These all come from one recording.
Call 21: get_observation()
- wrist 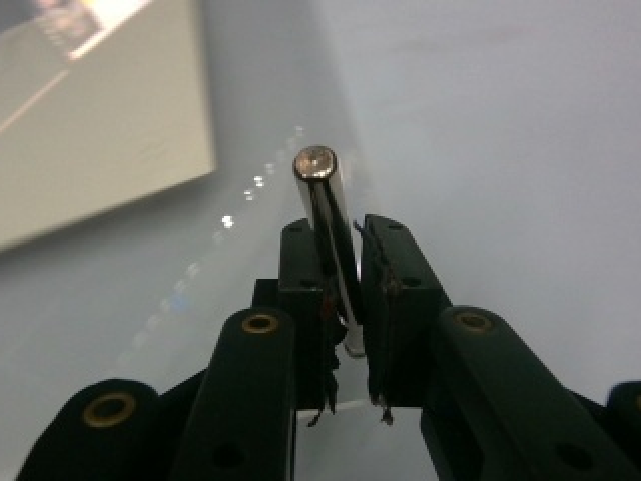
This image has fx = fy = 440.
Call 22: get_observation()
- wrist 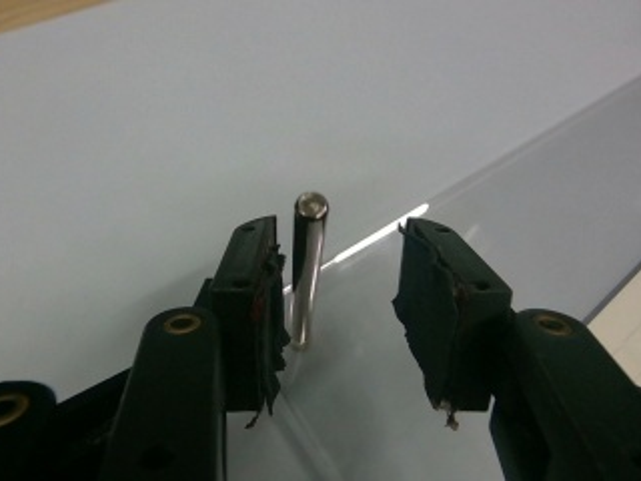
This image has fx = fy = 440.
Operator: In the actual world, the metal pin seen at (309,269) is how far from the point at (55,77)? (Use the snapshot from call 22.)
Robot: 16.1 centimetres.
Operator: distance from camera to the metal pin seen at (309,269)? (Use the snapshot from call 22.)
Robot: 9.5 centimetres.
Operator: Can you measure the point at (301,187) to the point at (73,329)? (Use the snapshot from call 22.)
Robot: 8.9 centimetres.
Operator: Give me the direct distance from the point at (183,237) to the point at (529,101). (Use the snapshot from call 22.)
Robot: 15.9 centimetres.
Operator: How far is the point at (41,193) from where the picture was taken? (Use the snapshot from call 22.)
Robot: 15.2 centimetres.
